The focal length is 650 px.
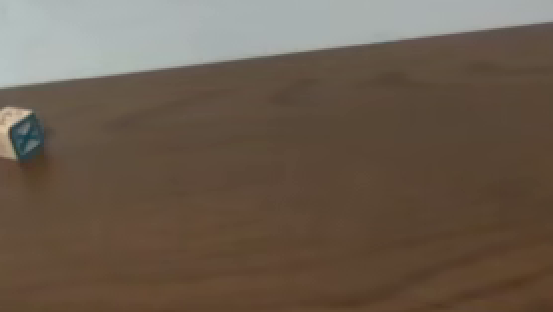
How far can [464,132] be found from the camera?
1.481 feet

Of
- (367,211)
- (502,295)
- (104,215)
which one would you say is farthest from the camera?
(104,215)

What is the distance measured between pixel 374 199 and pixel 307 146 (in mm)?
81

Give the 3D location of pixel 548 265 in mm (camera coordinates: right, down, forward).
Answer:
(139, 56, 334)

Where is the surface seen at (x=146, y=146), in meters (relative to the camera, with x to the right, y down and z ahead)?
(-0.099, -0.008, 0.491)

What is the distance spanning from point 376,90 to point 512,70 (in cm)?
11.0

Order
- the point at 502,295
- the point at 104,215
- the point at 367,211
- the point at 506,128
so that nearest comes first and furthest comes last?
the point at 502,295
the point at 367,211
the point at 104,215
the point at 506,128

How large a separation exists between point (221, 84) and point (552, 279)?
326mm

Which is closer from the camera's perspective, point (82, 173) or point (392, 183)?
point (392, 183)

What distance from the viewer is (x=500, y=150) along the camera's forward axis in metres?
0.427

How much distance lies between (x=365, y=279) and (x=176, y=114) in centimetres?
24.9

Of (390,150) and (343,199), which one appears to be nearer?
(343,199)

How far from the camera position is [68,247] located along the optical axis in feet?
1.301

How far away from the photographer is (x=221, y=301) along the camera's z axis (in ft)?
1.122

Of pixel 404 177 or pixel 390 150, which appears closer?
pixel 404 177

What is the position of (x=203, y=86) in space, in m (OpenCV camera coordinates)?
(-0.064, -0.062, 0.568)

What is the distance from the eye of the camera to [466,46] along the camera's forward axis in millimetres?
568

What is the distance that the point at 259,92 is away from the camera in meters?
0.543

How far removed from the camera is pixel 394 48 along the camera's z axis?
58.4cm

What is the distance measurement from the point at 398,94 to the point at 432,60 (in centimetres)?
6.7

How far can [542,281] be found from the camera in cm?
32.6

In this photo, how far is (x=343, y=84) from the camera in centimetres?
53.4

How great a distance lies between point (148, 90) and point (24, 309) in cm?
26.4
